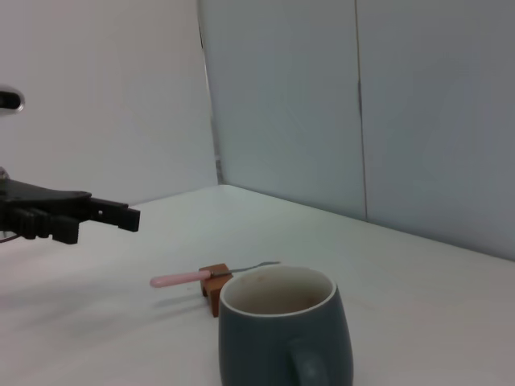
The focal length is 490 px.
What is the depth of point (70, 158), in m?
0.858
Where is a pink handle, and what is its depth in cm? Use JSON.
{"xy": [159, 281], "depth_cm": 48.4}
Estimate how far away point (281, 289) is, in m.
0.348
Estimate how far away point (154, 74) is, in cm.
92.0
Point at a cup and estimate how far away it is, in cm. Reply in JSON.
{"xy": [285, 331], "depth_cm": 28.0}
